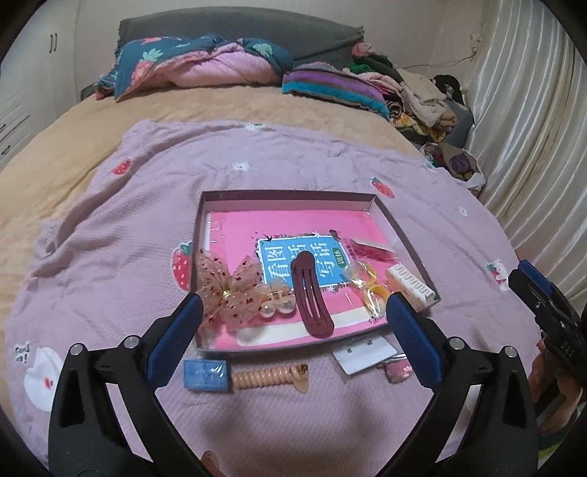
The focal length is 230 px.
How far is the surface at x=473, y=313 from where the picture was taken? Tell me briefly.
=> About 284 mm from the camera.
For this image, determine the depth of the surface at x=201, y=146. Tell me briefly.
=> About 445 mm.
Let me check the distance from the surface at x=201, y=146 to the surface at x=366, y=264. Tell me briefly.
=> Close to 410 mm.
